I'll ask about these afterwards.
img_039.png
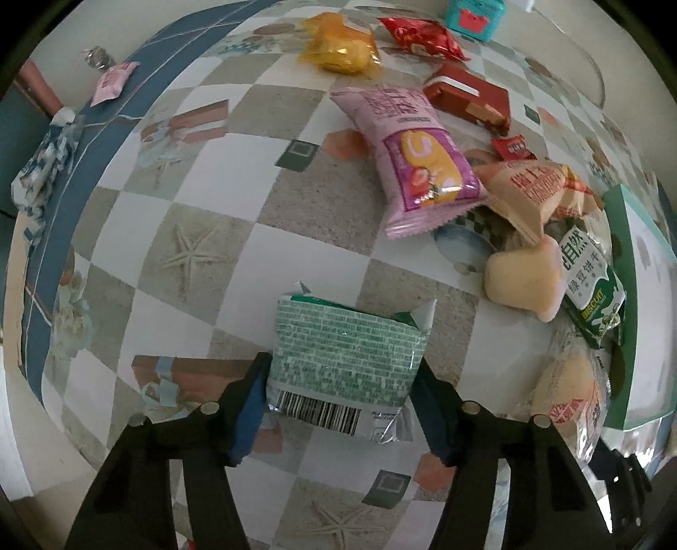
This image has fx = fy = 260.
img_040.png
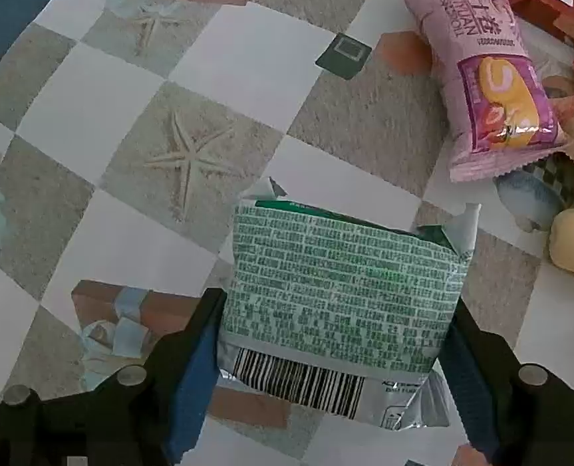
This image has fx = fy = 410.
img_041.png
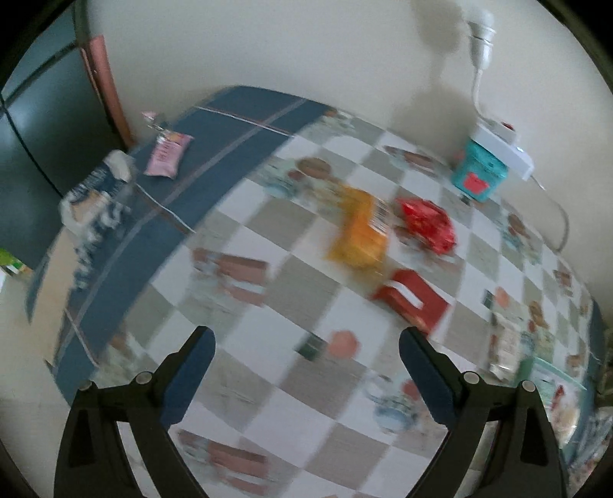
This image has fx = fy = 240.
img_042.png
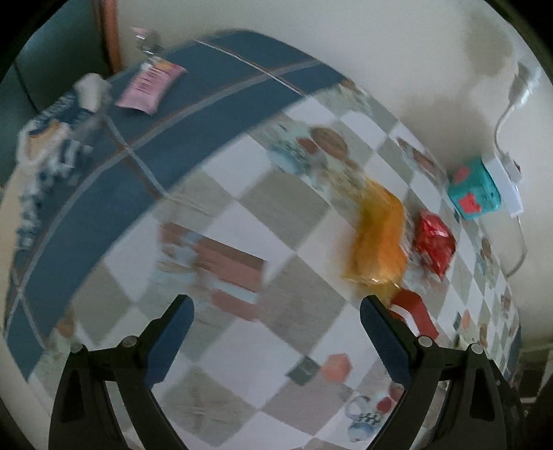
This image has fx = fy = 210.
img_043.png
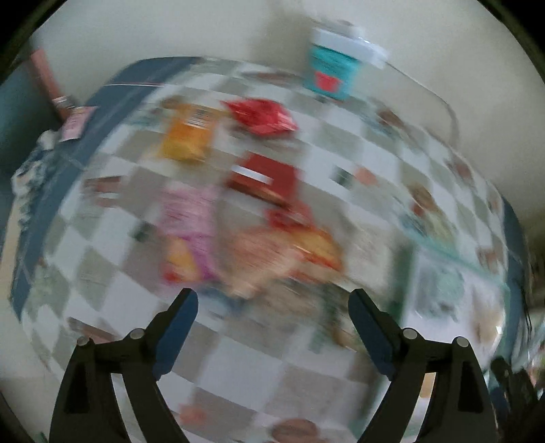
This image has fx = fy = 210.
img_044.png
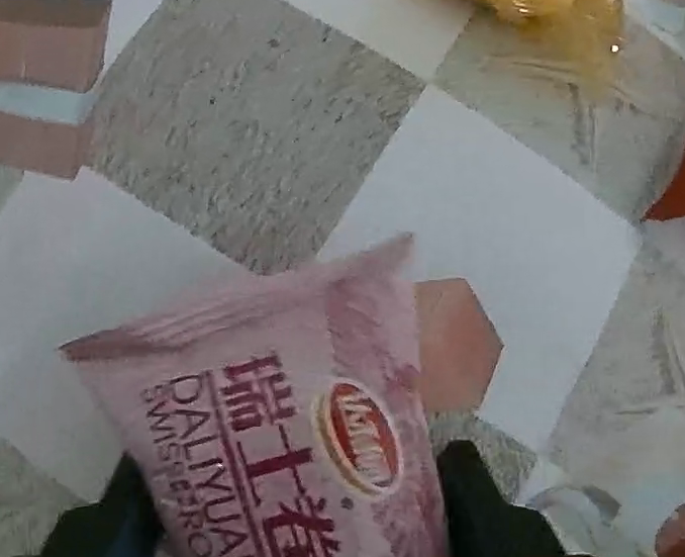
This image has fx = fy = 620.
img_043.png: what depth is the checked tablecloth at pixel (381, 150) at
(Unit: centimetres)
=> The checked tablecloth at pixel (381, 150) appears at a camera distance of 26.2 centimetres.
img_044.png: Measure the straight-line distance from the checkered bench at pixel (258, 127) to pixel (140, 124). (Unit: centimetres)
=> The distance separating the checkered bench at pixel (258, 127) and pixel (140, 124) is roughly 2.6 centimetres.
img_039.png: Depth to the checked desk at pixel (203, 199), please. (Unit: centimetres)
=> The camera depth at the checked desk at pixel (203, 199) is 13.7 centimetres.
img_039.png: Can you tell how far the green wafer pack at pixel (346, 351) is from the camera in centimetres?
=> The green wafer pack at pixel (346, 351) sits 9.6 centimetres from the camera.
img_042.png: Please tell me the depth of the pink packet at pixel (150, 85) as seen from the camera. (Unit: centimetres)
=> The estimated depth of the pink packet at pixel (150, 85) from the camera is 16.1 centimetres.
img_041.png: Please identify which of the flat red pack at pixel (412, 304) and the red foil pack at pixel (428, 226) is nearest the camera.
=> Looking at the flat red pack at pixel (412, 304) and the red foil pack at pixel (428, 226), the camera sits closer to the flat red pack.
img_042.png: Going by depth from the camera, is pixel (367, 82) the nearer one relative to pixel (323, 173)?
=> no
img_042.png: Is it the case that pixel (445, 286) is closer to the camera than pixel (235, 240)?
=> no
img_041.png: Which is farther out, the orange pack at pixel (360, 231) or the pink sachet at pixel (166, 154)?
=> Seen from the camera, of the orange pack at pixel (360, 231) and the pink sachet at pixel (166, 154) the further one is the pink sachet.
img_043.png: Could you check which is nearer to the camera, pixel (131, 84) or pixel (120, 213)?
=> Of the two, pixel (131, 84) and pixel (120, 213), the one nearest the camera is pixel (120, 213).
